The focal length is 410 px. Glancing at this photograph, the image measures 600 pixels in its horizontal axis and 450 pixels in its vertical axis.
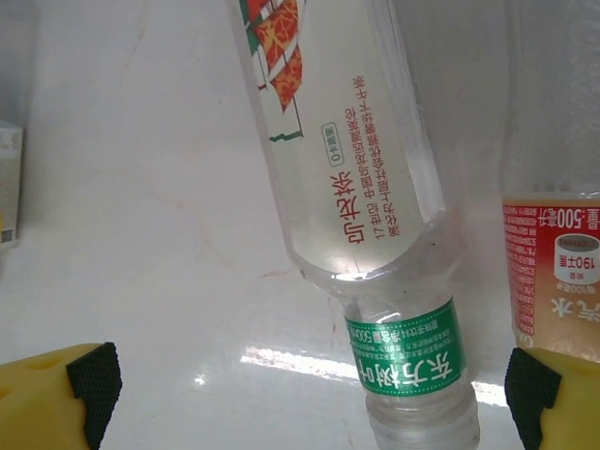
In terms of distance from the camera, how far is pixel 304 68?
0.120 meters

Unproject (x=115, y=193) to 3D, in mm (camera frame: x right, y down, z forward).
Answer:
(-110, -19, 244)

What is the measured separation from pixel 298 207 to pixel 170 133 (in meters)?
0.125

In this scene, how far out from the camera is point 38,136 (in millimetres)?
265

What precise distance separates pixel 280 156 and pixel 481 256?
0.313ft

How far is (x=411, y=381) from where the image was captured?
0.135 m

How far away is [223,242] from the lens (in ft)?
0.710

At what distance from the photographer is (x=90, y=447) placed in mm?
86

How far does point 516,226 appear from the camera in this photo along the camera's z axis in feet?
0.381

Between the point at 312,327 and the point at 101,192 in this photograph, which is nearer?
the point at 312,327

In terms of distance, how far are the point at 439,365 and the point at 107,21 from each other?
0.808ft

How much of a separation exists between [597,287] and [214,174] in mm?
170

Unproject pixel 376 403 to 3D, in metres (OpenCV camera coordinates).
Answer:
(0.028, 0.065, 0.146)

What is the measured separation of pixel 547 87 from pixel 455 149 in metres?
0.039

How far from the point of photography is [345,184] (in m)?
0.120

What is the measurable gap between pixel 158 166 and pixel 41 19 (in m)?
0.127

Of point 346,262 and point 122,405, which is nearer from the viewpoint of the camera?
point 346,262

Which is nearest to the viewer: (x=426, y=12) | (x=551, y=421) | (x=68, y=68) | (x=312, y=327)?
(x=551, y=421)

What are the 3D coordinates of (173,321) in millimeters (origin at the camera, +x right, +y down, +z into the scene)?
(-73, 56, 237)

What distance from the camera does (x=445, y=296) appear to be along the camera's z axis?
5.47 inches

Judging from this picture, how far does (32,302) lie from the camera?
0.287 metres

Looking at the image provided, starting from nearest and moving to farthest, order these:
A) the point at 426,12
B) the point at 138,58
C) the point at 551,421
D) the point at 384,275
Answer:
the point at 551,421 → the point at 384,275 → the point at 426,12 → the point at 138,58

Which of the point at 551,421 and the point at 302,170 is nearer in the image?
the point at 551,421
